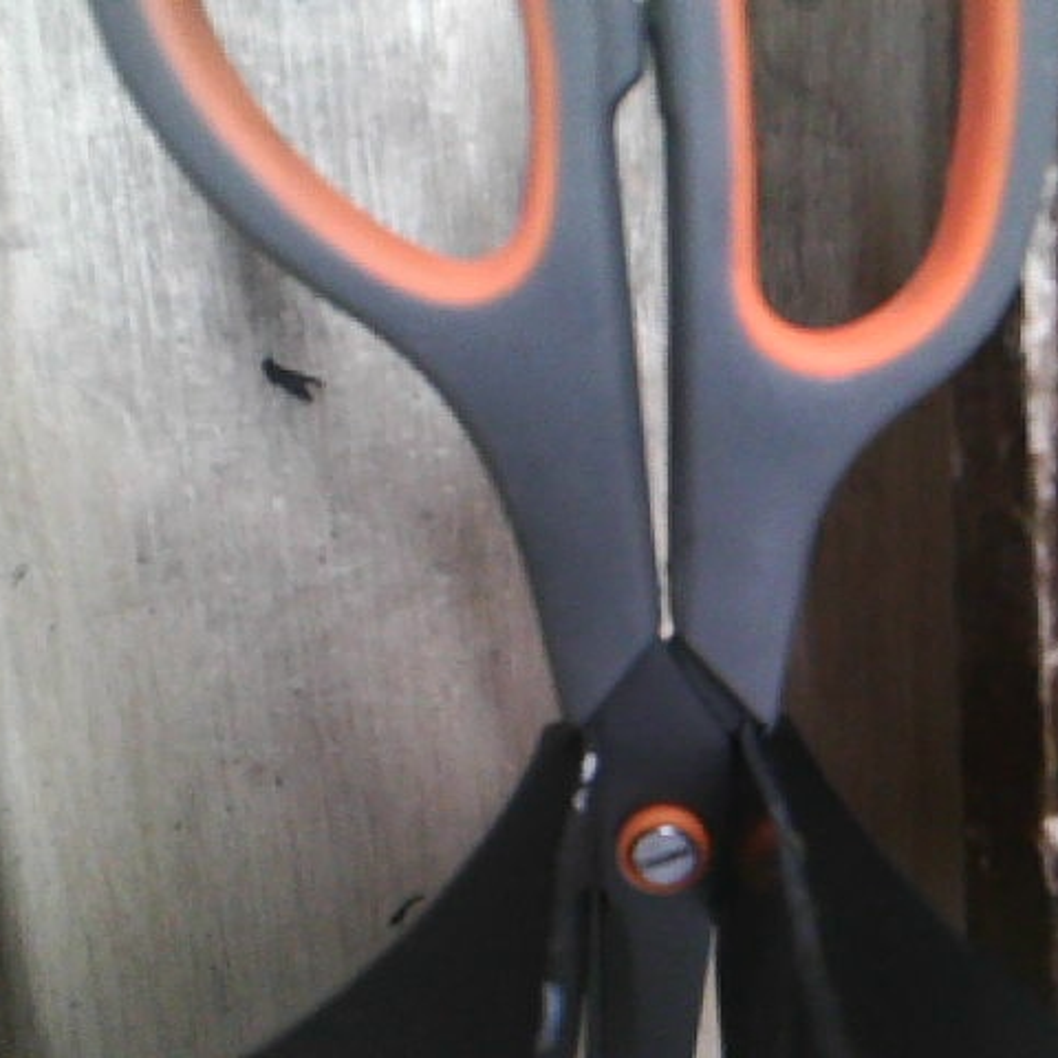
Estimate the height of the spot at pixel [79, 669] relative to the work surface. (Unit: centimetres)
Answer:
0.0 cm
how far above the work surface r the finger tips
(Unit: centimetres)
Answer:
6.2 cm
